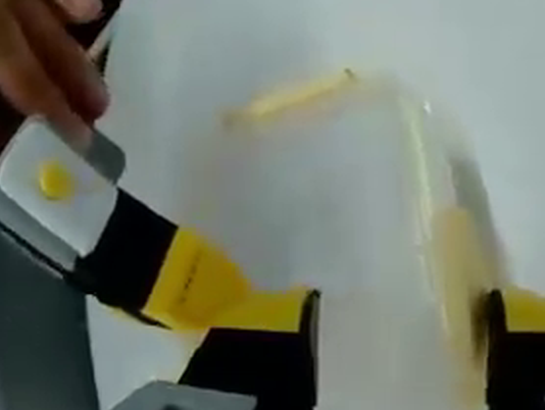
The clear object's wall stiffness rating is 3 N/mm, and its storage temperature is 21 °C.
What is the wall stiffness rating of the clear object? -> The clear object's wall stiffness rating is 3 N/mm.
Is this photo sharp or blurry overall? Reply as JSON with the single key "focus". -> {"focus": "blurry"}
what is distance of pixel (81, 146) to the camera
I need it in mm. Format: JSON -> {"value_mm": 110}
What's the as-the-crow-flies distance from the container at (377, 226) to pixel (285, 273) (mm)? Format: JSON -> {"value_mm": 61}
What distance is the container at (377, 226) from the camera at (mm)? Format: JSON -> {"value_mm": 204}
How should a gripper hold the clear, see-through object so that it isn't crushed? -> Gently, with light pressure
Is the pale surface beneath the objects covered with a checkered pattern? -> No, the surface is plain.
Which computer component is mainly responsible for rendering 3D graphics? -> The graphics card (GPU)
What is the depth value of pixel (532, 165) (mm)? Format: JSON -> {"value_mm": 160}
